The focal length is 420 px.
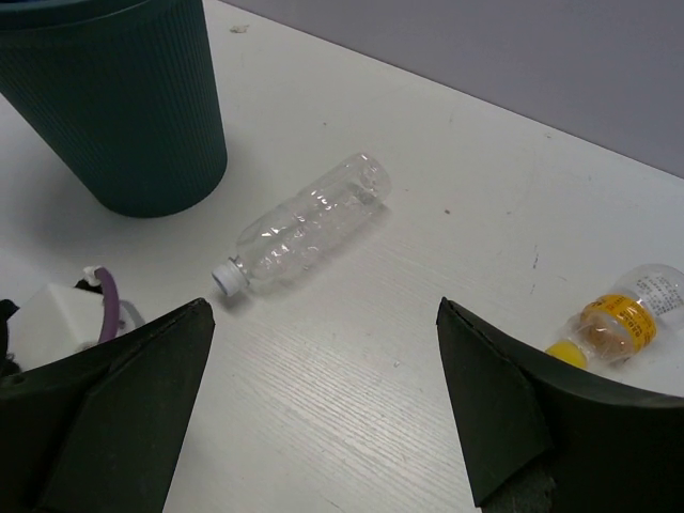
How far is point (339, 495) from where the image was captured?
0.336 meters

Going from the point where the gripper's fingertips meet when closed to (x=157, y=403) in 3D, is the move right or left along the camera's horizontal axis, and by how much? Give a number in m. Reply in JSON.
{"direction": "left", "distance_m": 0.041}

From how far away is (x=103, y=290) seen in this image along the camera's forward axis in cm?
24.2

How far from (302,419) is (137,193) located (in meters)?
0.286

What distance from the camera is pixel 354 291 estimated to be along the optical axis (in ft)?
1.429

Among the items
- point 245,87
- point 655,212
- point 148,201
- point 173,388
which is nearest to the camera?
point 173,388

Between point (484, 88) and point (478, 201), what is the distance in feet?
0.645

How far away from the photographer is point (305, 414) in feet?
1.212

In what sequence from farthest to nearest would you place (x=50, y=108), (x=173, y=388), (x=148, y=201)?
1. (x=148, y=201)
2. (x=50, y=108)
3. (x=173, y=388)

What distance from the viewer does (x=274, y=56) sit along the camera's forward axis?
25.29 inches

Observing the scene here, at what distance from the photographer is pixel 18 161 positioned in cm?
51.4

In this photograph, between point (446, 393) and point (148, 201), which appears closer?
point (446, 393)

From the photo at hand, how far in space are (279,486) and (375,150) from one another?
0.399 m

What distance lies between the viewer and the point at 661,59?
0.461m

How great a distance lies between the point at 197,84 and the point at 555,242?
1.358 feet

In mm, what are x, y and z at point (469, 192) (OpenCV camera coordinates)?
(156, -86, 511)

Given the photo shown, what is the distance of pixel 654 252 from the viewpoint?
473 millimetres

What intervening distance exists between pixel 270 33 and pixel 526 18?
388 millimetres

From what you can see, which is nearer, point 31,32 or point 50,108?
point 31,32

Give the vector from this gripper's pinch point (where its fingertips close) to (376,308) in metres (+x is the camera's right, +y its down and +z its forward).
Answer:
(0.041, 0.029, 0.276)

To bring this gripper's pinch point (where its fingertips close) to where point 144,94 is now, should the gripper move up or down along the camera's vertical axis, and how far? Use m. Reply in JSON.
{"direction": "up", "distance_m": 0.157}

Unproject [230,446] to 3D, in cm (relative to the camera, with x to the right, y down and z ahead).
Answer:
(-9.5, 15.5, 35.3)

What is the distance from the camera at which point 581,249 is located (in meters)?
0.472

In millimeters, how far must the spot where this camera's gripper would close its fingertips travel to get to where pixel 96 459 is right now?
84

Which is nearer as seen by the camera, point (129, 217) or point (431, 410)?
point (431, 410)

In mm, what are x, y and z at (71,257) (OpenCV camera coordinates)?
(-291, -6, 445)

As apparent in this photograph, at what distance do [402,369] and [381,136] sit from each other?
1.034ft
